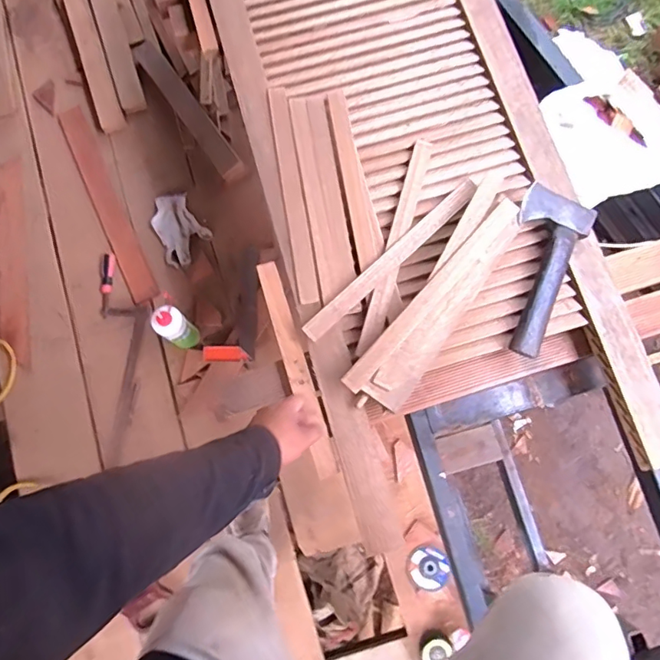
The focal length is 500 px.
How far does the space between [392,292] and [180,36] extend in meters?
0.659

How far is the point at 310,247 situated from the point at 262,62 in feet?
1.206

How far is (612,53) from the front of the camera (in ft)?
6.866

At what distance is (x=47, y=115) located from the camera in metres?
1.367

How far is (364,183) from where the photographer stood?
856mm

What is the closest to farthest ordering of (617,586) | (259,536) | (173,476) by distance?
(173,476)
(259,536)
(617,586)

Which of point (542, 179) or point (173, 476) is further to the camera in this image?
point (542, 179)

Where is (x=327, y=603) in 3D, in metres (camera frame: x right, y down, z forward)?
(-0.009, 0.871, 1.583)

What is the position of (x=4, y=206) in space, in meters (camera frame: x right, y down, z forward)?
(-0.867, -0.328, 1.323)

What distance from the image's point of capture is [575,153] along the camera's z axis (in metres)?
1.602

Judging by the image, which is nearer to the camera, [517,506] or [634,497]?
[517,506]

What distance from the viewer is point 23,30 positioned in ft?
4.527

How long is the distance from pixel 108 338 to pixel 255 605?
0.855 metres

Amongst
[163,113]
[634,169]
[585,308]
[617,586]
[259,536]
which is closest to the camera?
[585,308]

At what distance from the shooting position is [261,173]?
0.848 m

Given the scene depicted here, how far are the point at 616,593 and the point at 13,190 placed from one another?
2.309 m

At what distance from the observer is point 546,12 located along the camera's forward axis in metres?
2.247

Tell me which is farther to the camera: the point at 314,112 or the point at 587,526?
the point at 587,526

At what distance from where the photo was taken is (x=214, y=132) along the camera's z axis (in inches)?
52.63

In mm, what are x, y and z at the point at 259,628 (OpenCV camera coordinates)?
(-80, 340, 566)

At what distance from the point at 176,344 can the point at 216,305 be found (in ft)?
0.457

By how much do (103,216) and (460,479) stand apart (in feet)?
4.807

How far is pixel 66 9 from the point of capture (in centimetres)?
137.7
